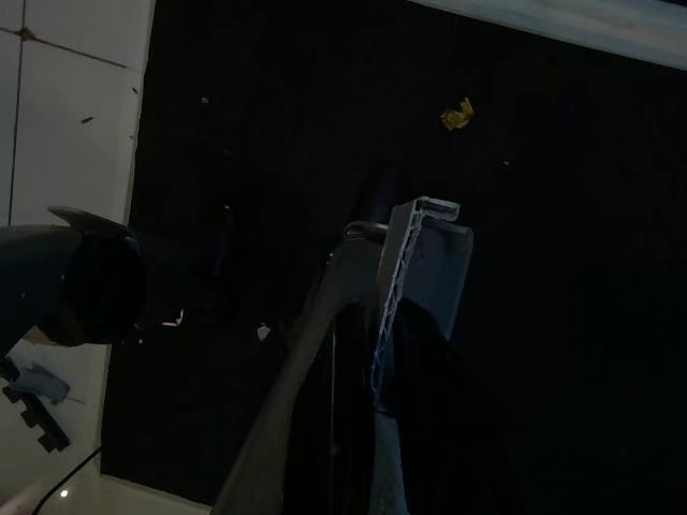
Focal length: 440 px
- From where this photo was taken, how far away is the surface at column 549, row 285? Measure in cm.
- Around 62.1 cm.
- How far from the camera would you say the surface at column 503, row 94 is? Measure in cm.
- Approximately 57.5 cm.
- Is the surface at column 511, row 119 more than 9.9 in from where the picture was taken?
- yep
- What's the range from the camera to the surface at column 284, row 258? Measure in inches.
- 25.6 in.
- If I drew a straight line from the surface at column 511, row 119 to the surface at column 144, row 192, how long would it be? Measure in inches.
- The distance is about 21.5 in.
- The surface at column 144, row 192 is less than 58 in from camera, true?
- yep
